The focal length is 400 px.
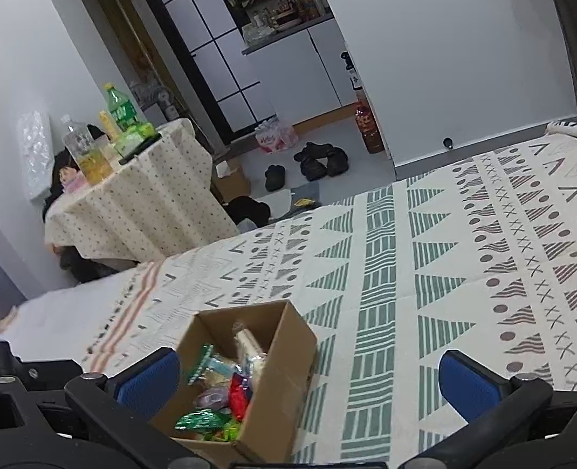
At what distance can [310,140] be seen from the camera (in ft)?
8.765

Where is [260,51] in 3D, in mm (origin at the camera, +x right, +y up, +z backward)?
(-206, 1295, -2637)

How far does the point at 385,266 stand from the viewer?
58.4cm

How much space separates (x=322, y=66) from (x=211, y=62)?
111.3 centimetres

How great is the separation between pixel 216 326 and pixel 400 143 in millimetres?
1371

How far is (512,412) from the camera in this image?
0.223 feet

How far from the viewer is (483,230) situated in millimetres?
532

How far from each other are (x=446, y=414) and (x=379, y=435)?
7.0cm

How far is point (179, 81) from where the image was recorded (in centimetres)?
329.0

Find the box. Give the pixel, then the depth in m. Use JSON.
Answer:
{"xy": [287, 385], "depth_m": 0.404}

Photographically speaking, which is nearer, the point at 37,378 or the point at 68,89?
the point at 37,378

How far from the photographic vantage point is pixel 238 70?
3.196 m

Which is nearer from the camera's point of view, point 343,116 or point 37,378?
point 37,378

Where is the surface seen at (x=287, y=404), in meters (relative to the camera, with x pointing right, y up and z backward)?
(-0.002, -0.176, -0.393)

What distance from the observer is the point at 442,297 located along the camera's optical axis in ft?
1.562

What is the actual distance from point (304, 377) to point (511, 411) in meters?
0.390

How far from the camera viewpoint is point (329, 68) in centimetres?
261.2

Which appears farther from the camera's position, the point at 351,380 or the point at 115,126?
the point at 115,126
